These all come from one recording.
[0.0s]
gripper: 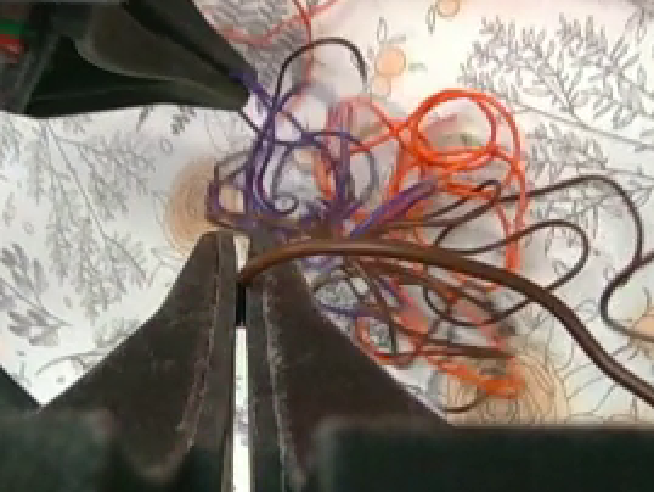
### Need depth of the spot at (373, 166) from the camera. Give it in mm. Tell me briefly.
The camera depth at the spot at (373, 166) is 348mm.

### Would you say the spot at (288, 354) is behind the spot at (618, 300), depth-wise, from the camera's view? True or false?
False

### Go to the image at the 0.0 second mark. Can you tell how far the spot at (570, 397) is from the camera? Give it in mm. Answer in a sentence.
The z-distance from the camera to the spot at (570, 397) is 303mm.

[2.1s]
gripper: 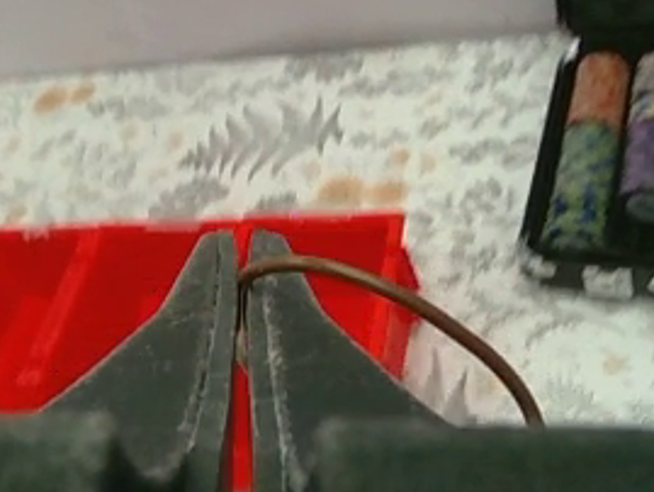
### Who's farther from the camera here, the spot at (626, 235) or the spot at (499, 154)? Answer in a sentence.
Depth comparison of the spot at (626, 235) and the spot at (499, 154): the farther is the spot at (499, 154).

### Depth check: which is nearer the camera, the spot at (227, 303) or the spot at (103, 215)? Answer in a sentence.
The spot at (227, 303) and the spot at (103, 215) differ in depth, and the closer of them is the spot at (227, 303).

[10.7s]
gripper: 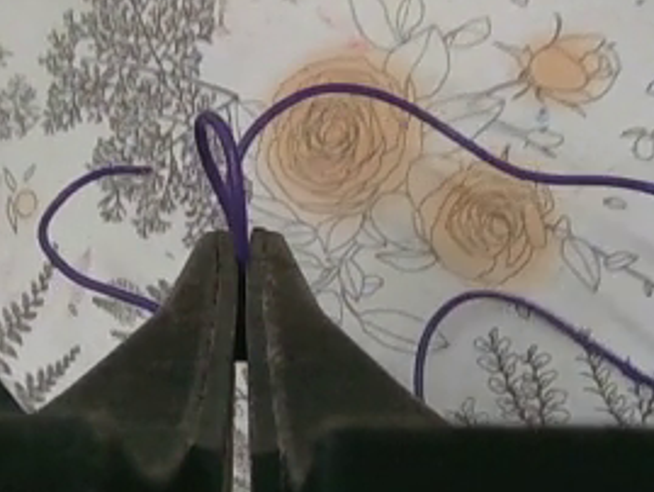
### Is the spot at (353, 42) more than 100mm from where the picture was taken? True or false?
True

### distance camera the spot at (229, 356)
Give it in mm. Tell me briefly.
The spot at (229, 356) is at a depth of 97mm.

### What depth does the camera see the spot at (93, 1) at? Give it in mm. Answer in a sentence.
In camera coordinates, the spot at (93, 1) has a depth of 259mm.

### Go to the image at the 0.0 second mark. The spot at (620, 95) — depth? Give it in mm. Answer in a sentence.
The z-distance from the camera to the spot at (620, 95) is 305mm.

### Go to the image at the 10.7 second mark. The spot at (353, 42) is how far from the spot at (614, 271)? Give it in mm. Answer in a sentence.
Between the spot at (614, 271) and the spot at (353, 42), the distance is 81mm.

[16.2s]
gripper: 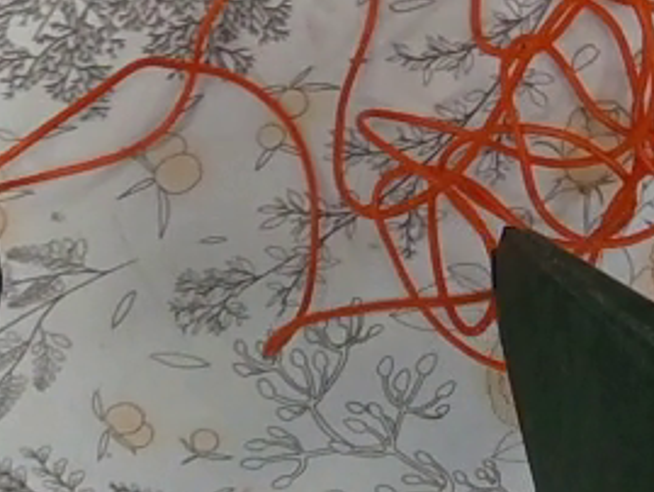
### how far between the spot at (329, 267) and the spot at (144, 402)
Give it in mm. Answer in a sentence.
The distance separating the spot at (329, 267) and the spot at (144, 402) is roughly 58mm.

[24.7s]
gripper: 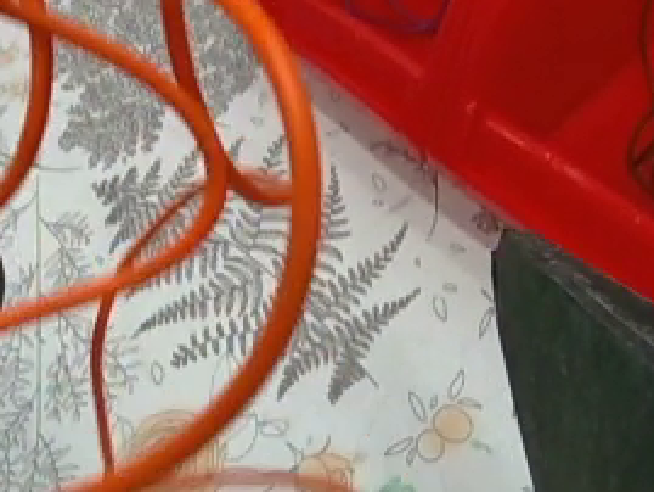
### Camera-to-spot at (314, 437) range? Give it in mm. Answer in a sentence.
In this image, the depth of the spot at (314, 437) is roughly 324mm.

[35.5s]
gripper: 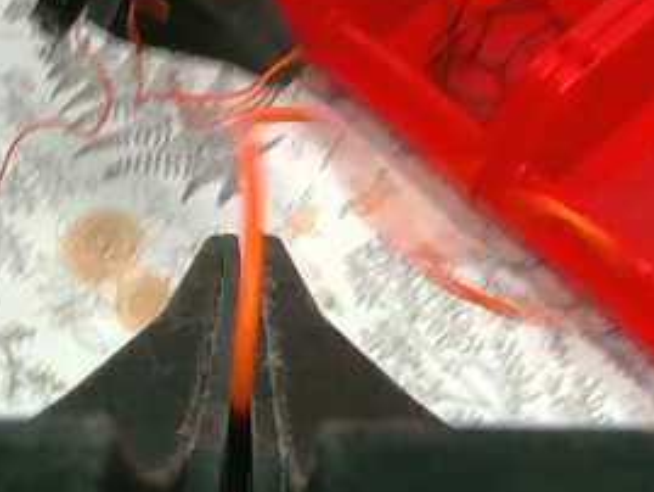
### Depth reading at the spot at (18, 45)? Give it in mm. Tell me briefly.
The spot at (18, 45) appears at a camera distance of 527mm.

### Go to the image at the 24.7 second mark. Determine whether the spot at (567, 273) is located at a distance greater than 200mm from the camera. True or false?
False

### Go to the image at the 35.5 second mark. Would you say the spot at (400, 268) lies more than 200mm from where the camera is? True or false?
True

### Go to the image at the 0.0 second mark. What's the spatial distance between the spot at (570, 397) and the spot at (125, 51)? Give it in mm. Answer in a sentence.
Measured in 3D, the distance from the spot at (570, 397) to the spot at (125, 51) is 169mm.

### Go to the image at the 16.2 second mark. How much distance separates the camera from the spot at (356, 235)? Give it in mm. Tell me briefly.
The spot at (356, 235) sits 220mm from the camera.

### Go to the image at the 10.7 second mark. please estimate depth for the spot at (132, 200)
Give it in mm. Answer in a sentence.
The distance between the lens and the spot at (132, 200) is 248mm.

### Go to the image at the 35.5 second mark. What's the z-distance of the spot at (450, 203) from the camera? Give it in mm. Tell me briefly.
The spot at (450, 203) lies at roughly 457mm from the camera.

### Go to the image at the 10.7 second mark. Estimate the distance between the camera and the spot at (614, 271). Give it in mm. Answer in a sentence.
From where the picture was taken, the spot at (614, 271) is about 208mm away.

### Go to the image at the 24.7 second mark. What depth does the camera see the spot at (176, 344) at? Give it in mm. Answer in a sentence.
The picture puts the spot at (176, 344) at a depth of 358mm.

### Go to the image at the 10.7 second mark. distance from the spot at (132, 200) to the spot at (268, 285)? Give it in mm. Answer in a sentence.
A straight line from the spot at (132, 200) to the spot at (268, 285) would be 139mm long.

